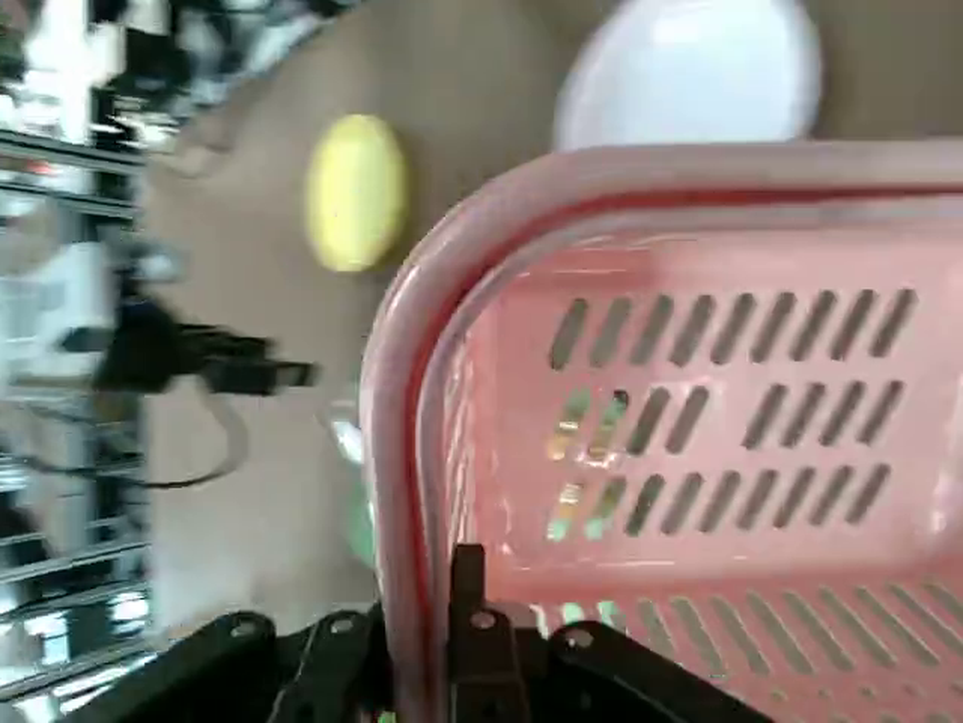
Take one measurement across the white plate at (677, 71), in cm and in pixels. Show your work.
True size ~ 18.3 cm
Edge pixels: (569, 75), (819, 66)
Size in pixels = sqrt((819 - 569)**2 + (75 - 66)**2) = 250 px
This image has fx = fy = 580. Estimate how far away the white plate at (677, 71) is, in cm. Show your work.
Distance = focal length * true size / size in pixels = 580 * 18.3 / 250 = 42.5 cm
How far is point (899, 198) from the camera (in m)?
0.088
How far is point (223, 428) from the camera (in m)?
1.017
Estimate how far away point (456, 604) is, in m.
0.118
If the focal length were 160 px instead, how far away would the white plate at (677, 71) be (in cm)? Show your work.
Distance = focal length * true size / size in pixels = 160 * 18.3 / 250 = 11.7 cm
